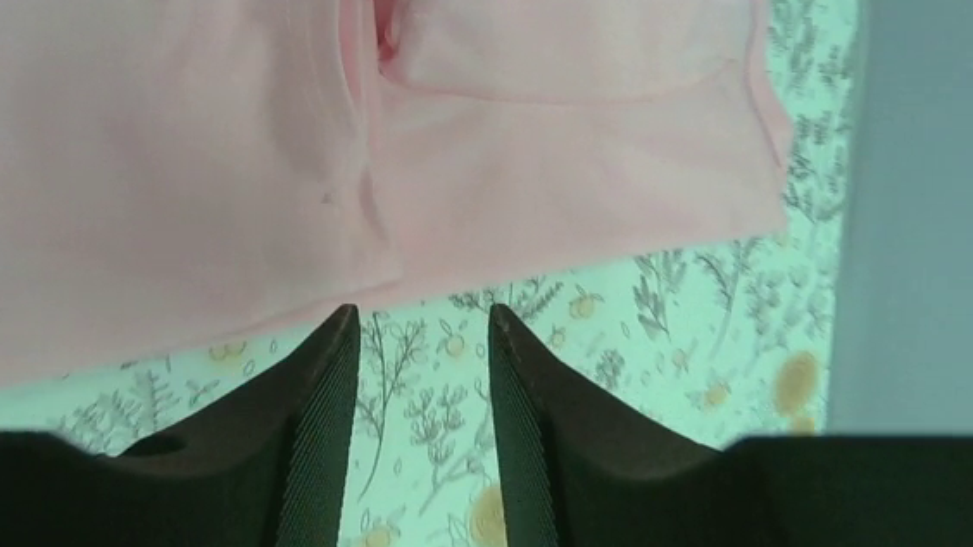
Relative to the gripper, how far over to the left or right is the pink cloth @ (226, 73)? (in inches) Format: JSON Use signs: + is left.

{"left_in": 2.7}

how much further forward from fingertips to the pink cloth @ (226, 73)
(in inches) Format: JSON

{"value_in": 4.3}

